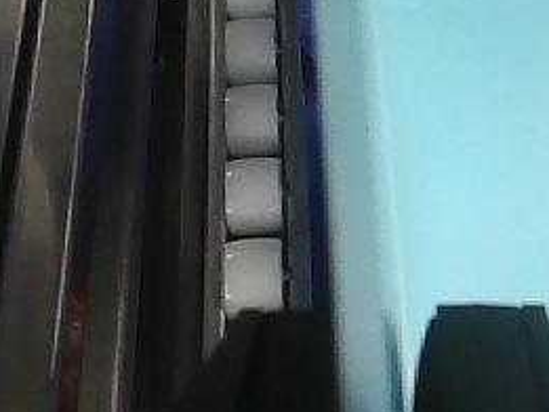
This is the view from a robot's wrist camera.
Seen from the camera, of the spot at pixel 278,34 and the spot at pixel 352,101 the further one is the spot at pixel 278,34.
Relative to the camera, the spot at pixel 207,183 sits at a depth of 41 centimeters.
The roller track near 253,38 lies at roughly 43 centimeters from the camera.
